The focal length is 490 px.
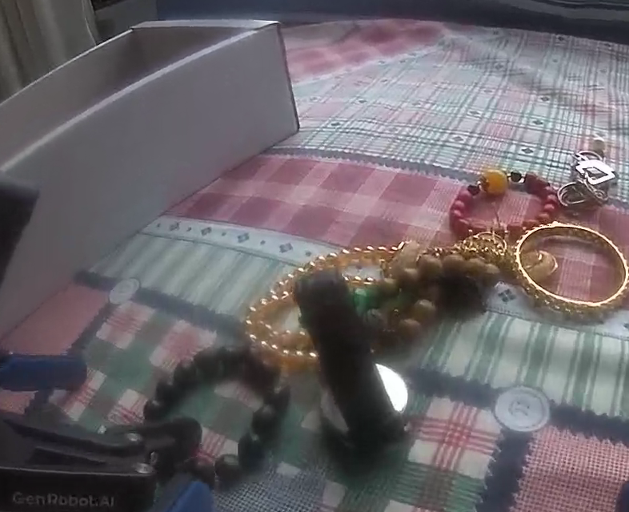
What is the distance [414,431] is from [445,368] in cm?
3.3

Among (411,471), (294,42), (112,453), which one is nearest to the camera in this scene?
(112,453)

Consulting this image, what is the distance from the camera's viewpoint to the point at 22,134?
50.6 centimetres

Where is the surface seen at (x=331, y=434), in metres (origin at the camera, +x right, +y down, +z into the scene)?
(0.006, 0.073, 0.194)

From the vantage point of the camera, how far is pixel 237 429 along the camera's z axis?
0.21 m

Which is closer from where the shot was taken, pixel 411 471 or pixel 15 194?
pixel 15 194

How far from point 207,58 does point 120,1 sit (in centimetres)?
76.9

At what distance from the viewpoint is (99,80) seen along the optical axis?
546mm

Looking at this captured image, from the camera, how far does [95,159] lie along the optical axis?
0.31 m

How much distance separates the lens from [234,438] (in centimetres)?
20.5

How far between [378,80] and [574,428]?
393mm

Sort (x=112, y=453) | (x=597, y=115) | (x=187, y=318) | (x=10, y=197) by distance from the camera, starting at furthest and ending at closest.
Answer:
(x=597, y=115)
(x=187, y=318)
(x=112, y=453)
(x=10, y=197)

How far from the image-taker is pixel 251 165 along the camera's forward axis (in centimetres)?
38.5

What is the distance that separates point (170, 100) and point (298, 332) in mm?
195

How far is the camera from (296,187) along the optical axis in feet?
1.12

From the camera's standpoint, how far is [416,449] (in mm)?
179

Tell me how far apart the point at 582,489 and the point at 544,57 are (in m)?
0.46

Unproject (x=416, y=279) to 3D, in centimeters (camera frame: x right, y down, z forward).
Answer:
(4.6, 1.0, 22.1)

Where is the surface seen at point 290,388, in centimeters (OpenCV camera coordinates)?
(-1.2, 5.9, 21.6)

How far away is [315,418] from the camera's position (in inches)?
7.98

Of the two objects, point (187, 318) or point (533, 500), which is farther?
point (187, 318)

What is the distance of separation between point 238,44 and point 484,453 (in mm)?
314

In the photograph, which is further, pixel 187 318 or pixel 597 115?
pixel 597 115
